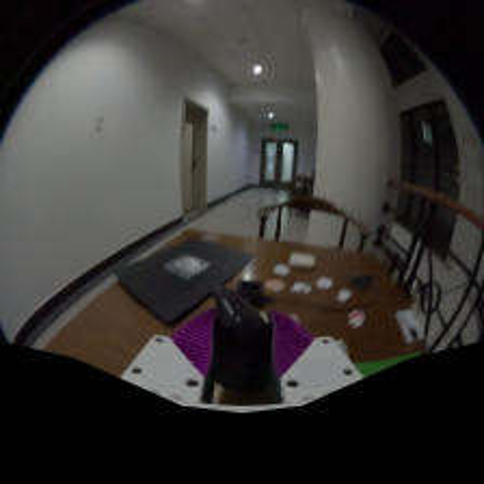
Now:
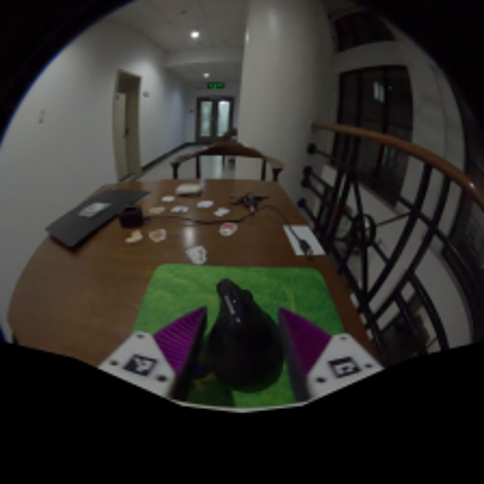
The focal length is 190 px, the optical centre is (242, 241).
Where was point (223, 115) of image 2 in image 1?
[288, 159]
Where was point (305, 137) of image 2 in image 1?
[381, 195]
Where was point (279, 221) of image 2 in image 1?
[390, 306]
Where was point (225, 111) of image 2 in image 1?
[290, 155]
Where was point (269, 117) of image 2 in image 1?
[348, 172]
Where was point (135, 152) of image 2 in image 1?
[201, 187]
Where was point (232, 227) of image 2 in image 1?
[360, 316]
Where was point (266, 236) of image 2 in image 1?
[387, 326]
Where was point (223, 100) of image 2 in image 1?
[287, 143]
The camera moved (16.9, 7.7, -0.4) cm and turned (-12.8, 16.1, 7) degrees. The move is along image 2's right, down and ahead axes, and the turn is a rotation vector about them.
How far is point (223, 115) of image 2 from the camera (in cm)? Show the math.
Match in image 1: (288, 159)
Lens distortion: too large to triangulate
Depth ≈ 545.0 cm
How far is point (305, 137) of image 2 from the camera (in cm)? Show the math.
Match in image 1: (381, 195)
Lens distortion: too large to triangulate
Depth ≈ 122.4 cm
